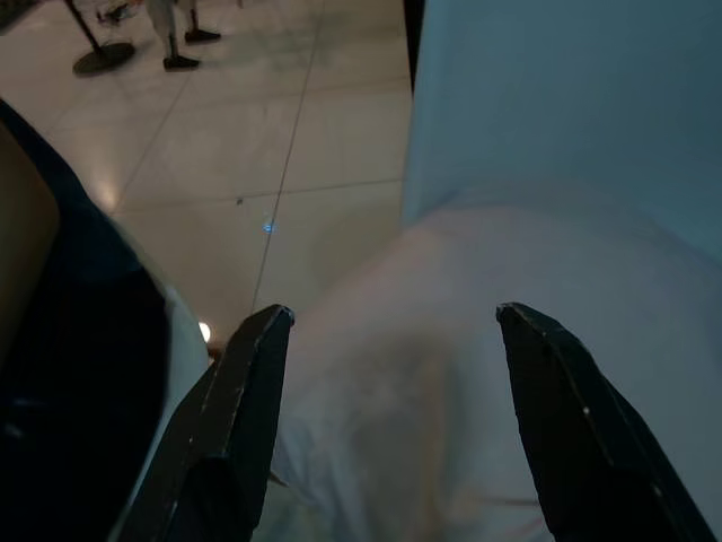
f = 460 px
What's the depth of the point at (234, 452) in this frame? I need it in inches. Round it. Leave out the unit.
3
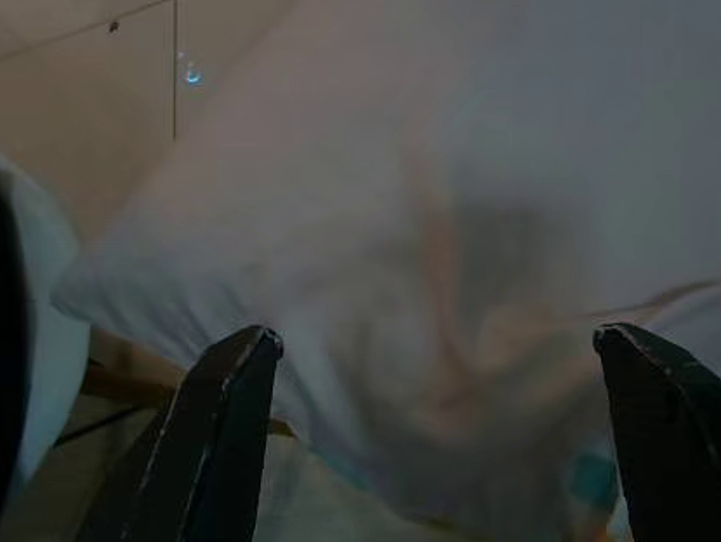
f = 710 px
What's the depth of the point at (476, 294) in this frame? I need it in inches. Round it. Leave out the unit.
10
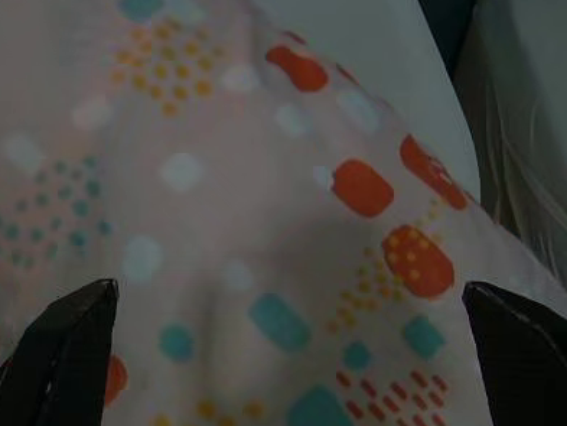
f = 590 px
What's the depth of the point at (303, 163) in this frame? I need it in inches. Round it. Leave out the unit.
11
